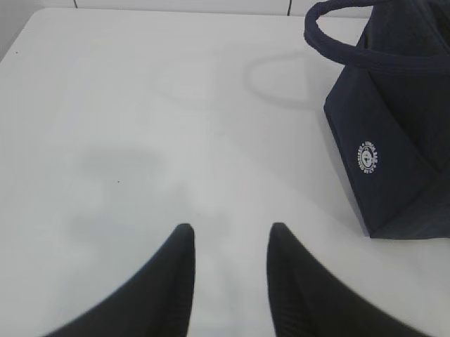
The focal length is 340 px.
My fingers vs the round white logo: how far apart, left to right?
right by 0.112 meters
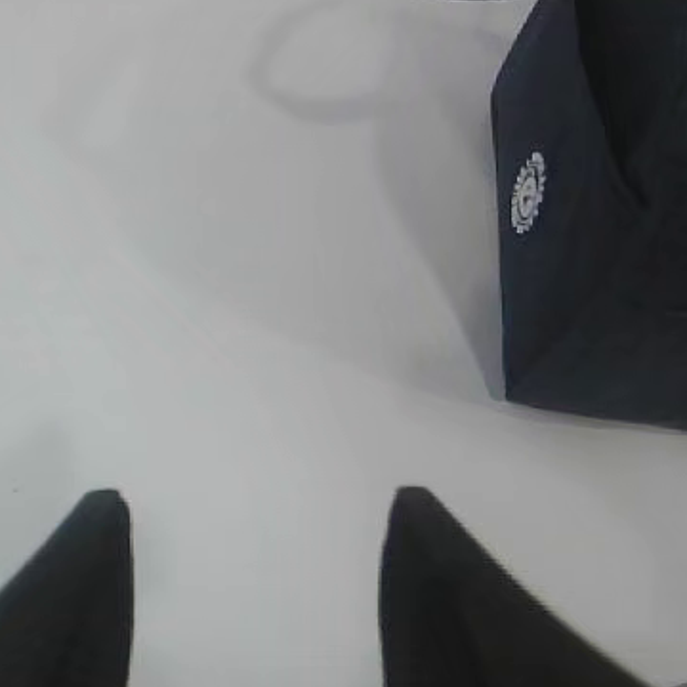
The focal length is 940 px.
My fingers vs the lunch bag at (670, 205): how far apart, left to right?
right by 0.119 meters
